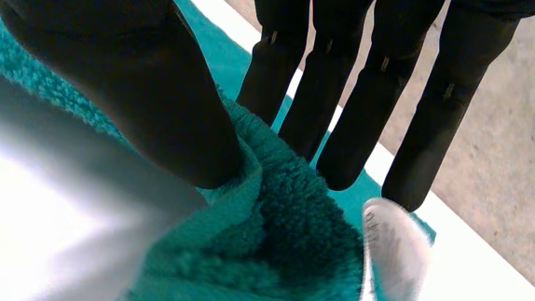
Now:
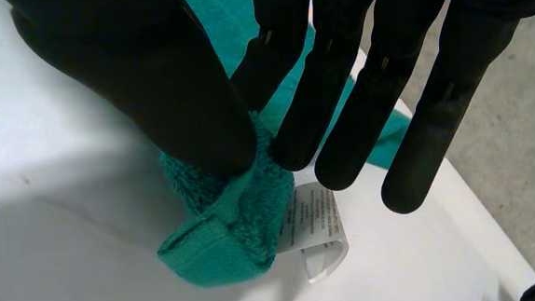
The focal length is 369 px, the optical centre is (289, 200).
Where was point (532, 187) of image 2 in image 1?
[522, 211]
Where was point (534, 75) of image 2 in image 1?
[501, 104]
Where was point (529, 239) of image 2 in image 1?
[531, 263]
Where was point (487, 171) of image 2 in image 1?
[475, 201]
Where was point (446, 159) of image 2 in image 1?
[433, 194]
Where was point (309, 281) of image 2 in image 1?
out of view
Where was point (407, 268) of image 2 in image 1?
out of view
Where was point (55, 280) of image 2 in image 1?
out of view
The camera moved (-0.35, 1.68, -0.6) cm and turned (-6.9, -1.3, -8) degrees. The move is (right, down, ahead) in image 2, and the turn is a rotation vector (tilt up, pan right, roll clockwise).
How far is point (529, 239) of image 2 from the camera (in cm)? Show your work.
In image 1: (531, 263)
Lens distortion: small
Corrected for the turn = (531, 263) rotated by (6.9, 1.3, 8) degrees = (530, 252)
Parallax in y = 252 − 239 = 13 px
Pixels from centre = 252 − 200 = 52 px
Depth = (focal length × move down − pixels from centre × move ahead) / parallax = (369 × 1.68 − 52 × (-0.6)) / 13 = (619.92 − (-31.2)) / 13 = 651.12 / 13 = 50.1 cm
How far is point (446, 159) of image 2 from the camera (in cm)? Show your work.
In image 1: (433, 194)
Lens distortion: small
Corrected for the turn = (433, 194) rotated by (6.9, 1.3, 8) degrees = (446, 170)
Parallax in y = 170 − 159 = 11 px
Pixels from centre = 170 − 200 = -30 px
Depth = (focal length × move down − pixels from centre × move ahead) / parallax = (369 × 1.68 − (-30) × (-0.6)) / 11 = (619.92 − 18) / 11 = 601.92 / 11 = 54.7 cm
